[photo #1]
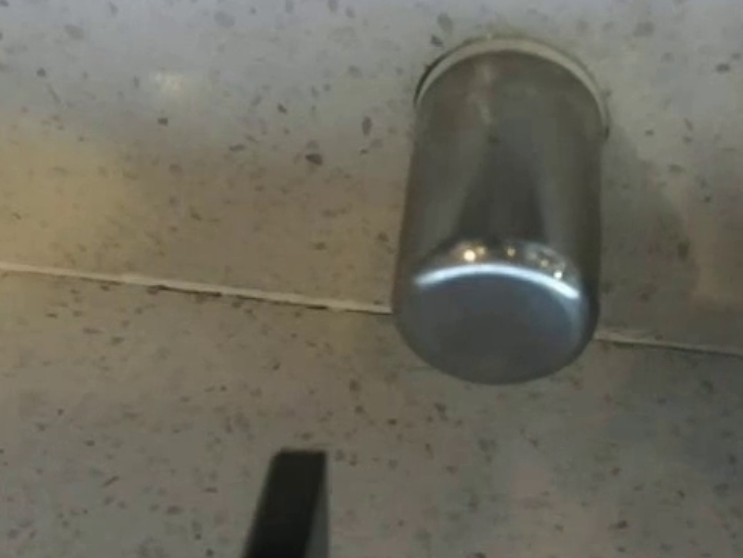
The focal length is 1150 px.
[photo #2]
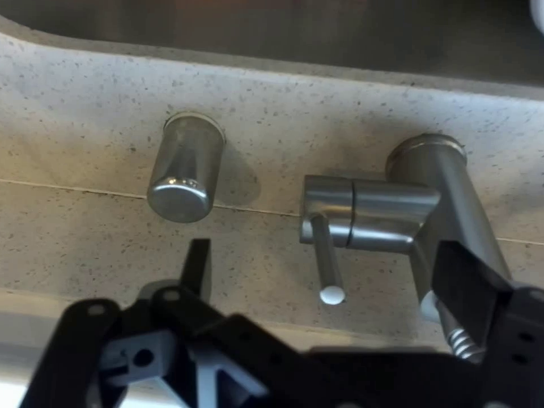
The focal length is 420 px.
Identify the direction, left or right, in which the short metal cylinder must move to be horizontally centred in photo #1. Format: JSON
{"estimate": "left"}
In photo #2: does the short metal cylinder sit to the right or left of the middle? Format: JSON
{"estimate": "left"}
